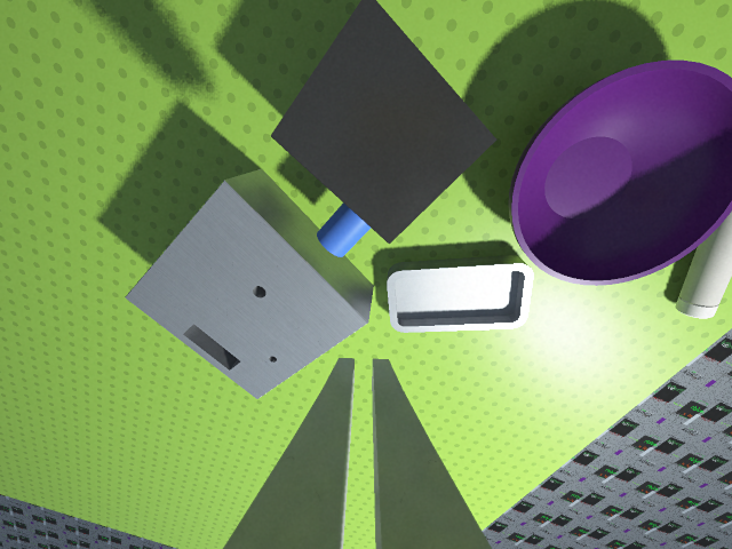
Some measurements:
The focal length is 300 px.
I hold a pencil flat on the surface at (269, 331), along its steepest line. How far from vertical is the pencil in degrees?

90

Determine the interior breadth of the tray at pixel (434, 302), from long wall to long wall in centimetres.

3.5

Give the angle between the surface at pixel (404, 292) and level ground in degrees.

0

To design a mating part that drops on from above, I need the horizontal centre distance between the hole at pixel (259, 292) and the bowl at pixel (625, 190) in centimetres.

17.3

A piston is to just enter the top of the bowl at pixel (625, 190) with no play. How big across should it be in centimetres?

8.6

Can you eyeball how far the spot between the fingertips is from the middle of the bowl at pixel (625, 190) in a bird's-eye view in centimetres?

11.4

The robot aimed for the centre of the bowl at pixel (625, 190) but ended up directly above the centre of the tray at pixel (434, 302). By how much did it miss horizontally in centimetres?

9.0

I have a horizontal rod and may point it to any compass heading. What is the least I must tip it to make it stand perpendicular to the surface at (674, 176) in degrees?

48

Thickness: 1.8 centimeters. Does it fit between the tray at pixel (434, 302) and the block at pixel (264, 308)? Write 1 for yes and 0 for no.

0

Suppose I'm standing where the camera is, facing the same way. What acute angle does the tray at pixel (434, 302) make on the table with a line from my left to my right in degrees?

6

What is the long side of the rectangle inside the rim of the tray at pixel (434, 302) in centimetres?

7.3

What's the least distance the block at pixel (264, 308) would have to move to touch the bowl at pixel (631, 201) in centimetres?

8.2

